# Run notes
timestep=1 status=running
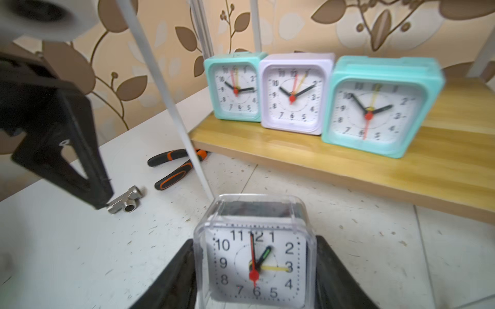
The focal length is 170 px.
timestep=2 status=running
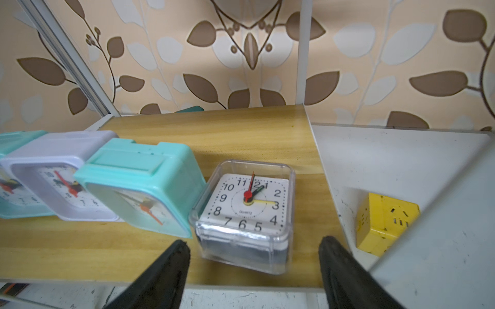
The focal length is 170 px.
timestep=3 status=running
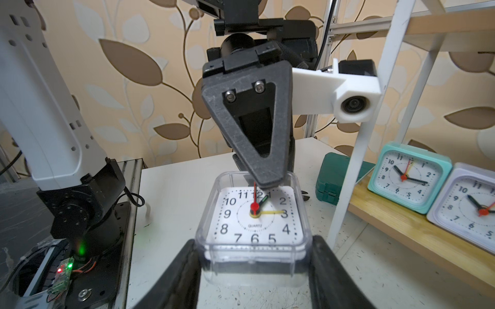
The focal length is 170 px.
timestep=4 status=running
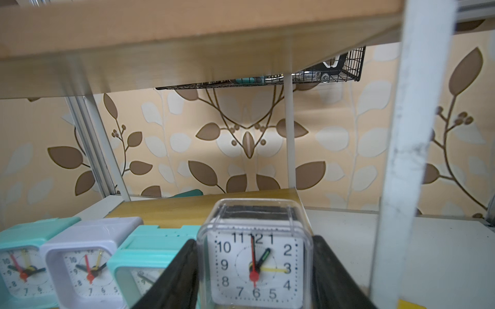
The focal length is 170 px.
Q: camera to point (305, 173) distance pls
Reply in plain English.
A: Measured from the camera, point (305, 173) is 49cm away.
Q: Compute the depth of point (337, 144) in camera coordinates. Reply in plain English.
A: The z-distance from the camera to point (337, 144) is 44cm.
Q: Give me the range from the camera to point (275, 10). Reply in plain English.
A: Point (275, 10) has a depth from the camera of 5cm.
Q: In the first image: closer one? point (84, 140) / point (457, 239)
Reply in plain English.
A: Measured from the camera, the closer of point (84, 140) and point (457, 239) is point (84, 140).
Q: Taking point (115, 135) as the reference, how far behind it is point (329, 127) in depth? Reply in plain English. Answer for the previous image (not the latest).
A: Along the optical axis, point (329, 127) is offset behind point (115, 135) by 24cm.
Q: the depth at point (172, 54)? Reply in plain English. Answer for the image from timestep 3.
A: The camera sees point (172, 54) at a depth of 51cm.
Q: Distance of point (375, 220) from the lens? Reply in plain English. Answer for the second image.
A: The distance between the camera and point (375, 220) comes out to 22cm.
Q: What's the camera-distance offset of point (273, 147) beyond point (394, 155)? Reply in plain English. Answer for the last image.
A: From the viewpoint, point (273, 147) is farther than point (394, 155) by approximately 44cm.
